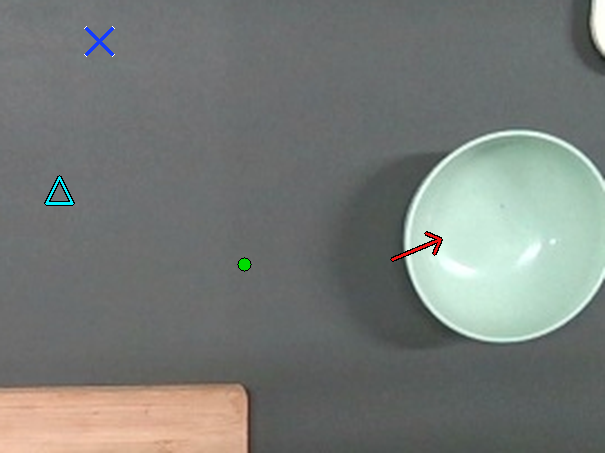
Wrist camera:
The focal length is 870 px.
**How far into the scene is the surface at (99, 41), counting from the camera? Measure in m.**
0.566m

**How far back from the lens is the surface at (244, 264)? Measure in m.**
0.598m

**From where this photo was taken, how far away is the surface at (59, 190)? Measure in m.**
0.570m

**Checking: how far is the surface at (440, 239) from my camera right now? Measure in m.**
0.608m

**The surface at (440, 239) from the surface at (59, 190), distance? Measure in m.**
0.260m

